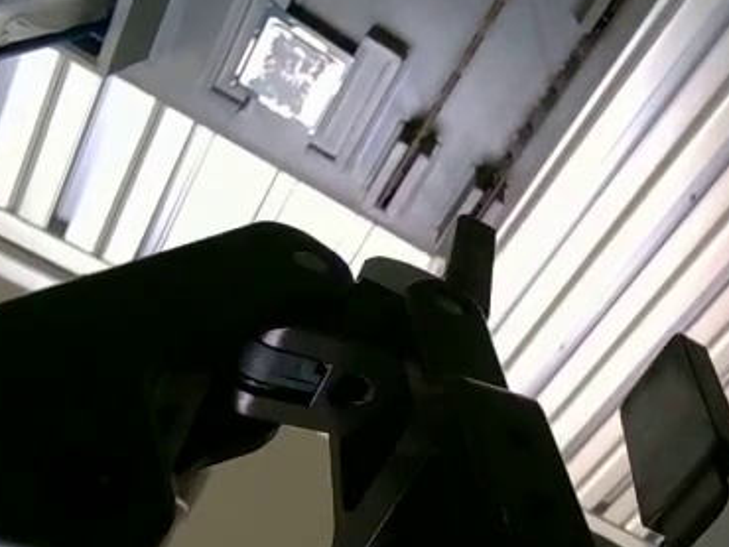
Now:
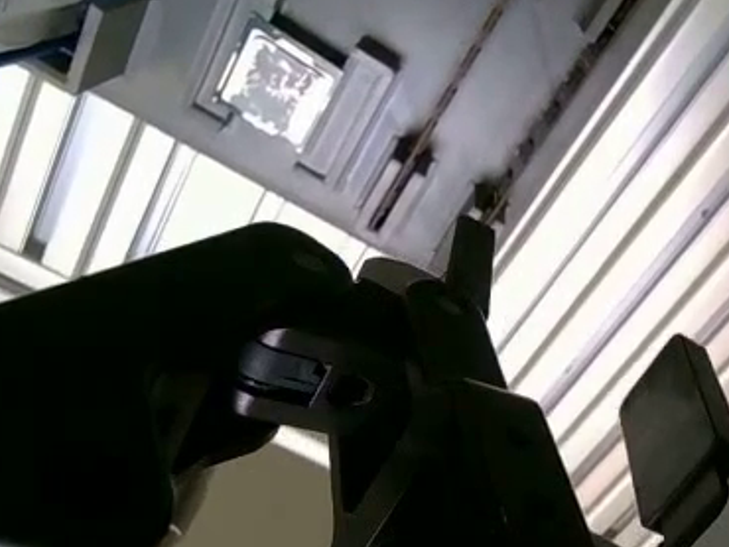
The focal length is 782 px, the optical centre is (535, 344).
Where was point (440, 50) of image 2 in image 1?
[445, 39]
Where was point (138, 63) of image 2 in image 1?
[162, 49]
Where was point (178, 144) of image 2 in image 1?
[197, 126]
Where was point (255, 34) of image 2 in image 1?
[272, 22]
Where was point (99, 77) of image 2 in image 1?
[125, 61]
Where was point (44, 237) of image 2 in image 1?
[67, 214]
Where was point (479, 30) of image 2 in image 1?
[482, 21]
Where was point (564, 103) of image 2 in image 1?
[561, 90]
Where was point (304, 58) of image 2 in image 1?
[318, 45]
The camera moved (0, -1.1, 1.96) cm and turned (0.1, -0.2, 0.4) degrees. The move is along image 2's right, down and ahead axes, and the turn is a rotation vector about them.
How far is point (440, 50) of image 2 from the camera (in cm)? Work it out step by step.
Same point in image 1: (445, 39)
Lens distortion: small
Corrected for the turn = (445, 39) rotated by (-0.1, 0.2, -0.4) degrees = (446, 41)
Shift in y = 41 - 50 = -9 px, too small to triangulate
Estimated depth ≈ 29.2 cm
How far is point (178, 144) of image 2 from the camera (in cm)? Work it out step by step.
Same point in image 1: (197, 126)
Lens distortion: small
Corrected for the turn = (197, 126) rotated by (-0.1, 0.2, -0.4) degrees = (199, 130)
Shift in x = 199 - 178 = 21 px
Pixels from centre = 199 - 535 = -336 px
Depth = (focal length * move right - pixels from centre * move ahead) / shift = (782 * 0 - (-336) * 1.96) / 21 = (0 - (-658.56)) / 21 = 658.56 / 21 = 31.4 cm
